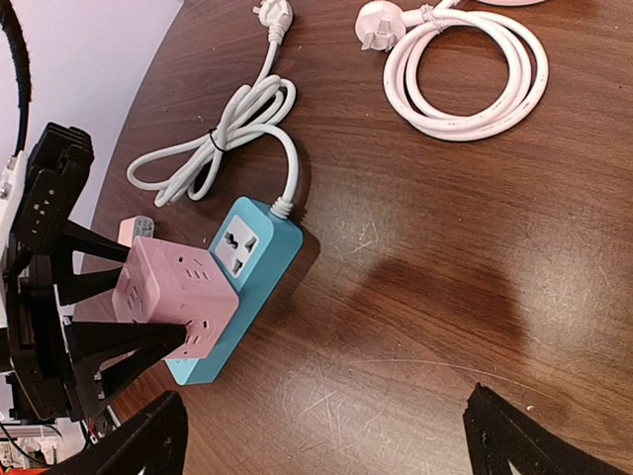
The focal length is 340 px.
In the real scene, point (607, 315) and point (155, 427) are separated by 19.4 centimetres, point to point.
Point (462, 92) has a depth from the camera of 18.7 centimetres.
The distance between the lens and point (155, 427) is 7.2 centimetres.
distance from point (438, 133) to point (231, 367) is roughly 22.8 centimetres
